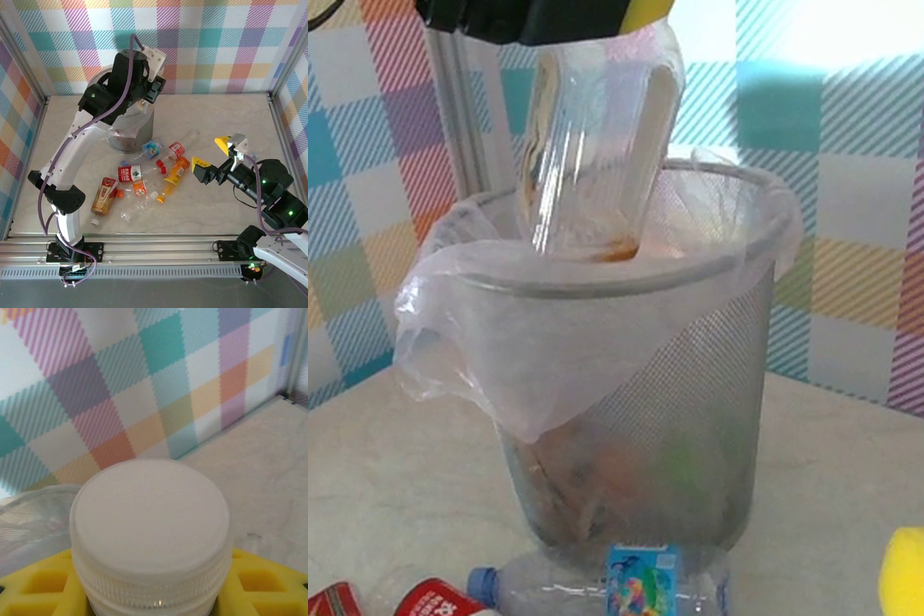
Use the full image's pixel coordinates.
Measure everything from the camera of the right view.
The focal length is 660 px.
If you measured straight from the spot at pixel (438, 503) to the bin at (683, 385) with a ruler, what would you get? Reply in plain English.
Answer: The spot at pixel (438, 503) and the bin at (683, 385) are 13.0 inches apart.
Straight-line distance, the spot at pixel (338, 96) to the spot at pixel (816, 606)? Reply in plain English.
Answer: The actual distance between the spot at pixel (338, 96) and the spot at pixel (816, 606) is close to 29.8 inches.
Range to the spot at pixel (465, 233)? Reply in plain English.
Answer: Measured from the camera, the spot at pixel (465, 233) is 20.1 inches away.
am i right that the spot at pixel (440, 238) is further from camera than the spot at pixel (594, 127)
Write 1 for yes and 0 for no.
Answer: 1
For the bin at (683, 385) and the spot at pixel (816, 606), whose distance to the camera is larger? Reply in plain English.
Answer: Of the pair the bin at (683, 385) and the spot at pixel (816, 606), the one farther out is the spot at pixel (816, 606).
How far is it from the spot at pixel (465, 233) over to the spot at pixel (594, 127)? Reply in plain English.
Answer: A straight line from the spot at pixel (465, 233) to the spot at pixel (594, 127) would be 9.5 inches long.
